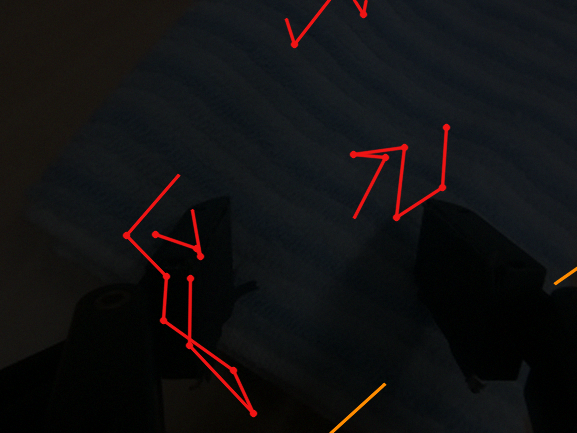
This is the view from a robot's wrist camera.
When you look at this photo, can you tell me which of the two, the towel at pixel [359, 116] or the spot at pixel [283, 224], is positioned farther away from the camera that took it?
towel at pixel [359, 116]
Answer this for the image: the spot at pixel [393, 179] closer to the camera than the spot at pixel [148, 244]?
No
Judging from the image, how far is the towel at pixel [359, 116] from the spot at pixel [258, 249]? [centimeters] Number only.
5.5
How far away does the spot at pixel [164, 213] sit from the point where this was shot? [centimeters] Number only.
9.6
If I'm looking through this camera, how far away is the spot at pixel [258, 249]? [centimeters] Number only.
9.9
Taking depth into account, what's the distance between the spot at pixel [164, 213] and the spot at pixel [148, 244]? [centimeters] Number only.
0.8
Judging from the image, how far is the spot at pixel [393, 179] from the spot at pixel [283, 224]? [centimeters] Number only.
3.7
